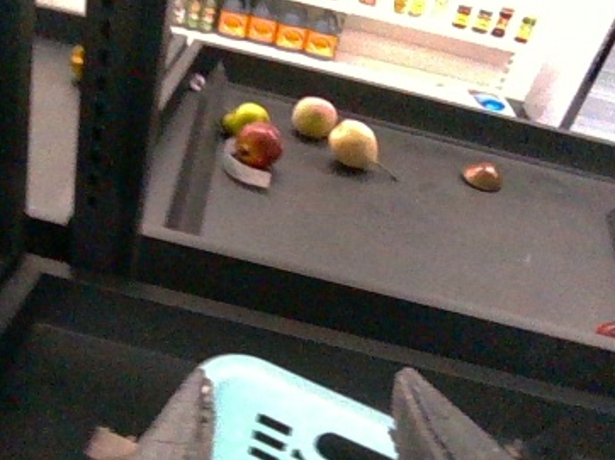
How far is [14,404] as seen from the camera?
2.083 ft

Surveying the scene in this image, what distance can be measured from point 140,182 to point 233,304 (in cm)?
17.2

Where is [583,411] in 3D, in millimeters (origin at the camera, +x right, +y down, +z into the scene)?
(301, 198, 776)

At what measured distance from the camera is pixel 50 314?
0.738 metres

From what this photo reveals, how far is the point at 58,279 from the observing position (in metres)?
0.721

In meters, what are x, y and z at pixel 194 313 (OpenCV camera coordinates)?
(-0.123, 0.088, 0.733)

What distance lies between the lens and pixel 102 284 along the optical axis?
0.730 metres

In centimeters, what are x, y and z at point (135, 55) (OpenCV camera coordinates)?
(-16.1, -16.6, 62.8)

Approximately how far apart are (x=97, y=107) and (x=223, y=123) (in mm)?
621

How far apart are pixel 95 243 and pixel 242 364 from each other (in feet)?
1.073

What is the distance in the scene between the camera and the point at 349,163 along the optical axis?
128.5cm

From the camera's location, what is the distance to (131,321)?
73.9cm

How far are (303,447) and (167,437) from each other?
41.9cm

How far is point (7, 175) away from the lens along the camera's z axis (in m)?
0.687

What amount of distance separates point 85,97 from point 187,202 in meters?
0.361

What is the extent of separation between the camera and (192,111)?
4.237 feet

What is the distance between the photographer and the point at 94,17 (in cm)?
60.2

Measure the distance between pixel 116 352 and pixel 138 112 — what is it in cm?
27.1
